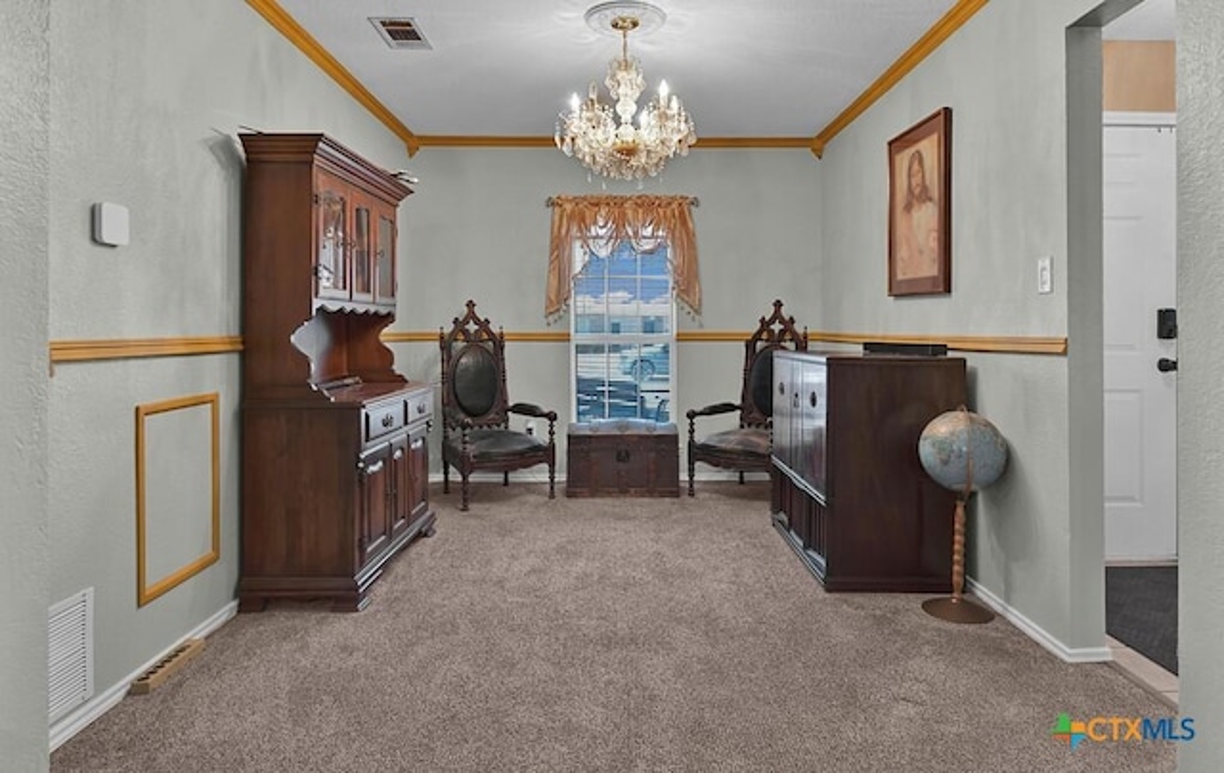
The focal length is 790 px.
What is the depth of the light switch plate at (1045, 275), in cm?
312.7
